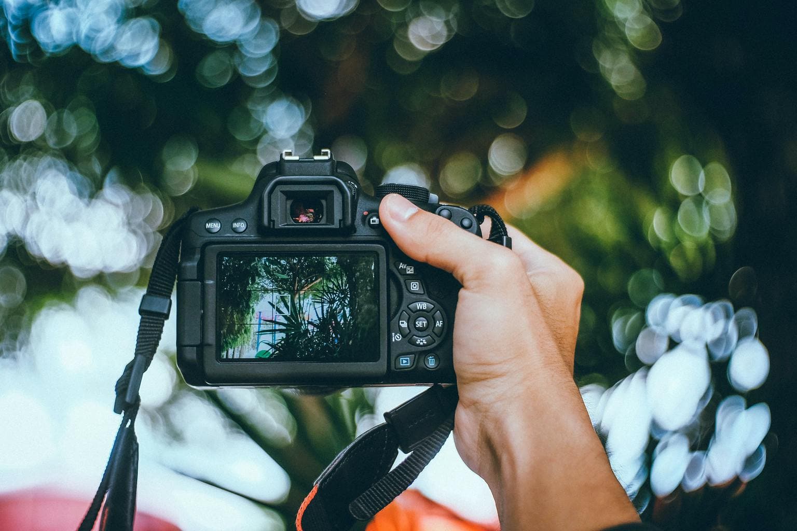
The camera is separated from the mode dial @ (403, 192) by 28.7 cm.
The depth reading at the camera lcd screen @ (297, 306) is 27.9 cm.
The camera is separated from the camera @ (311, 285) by 28.0 cm.
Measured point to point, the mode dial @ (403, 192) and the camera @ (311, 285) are 5.5 cm apart.
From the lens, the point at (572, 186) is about 40.4 cm away.
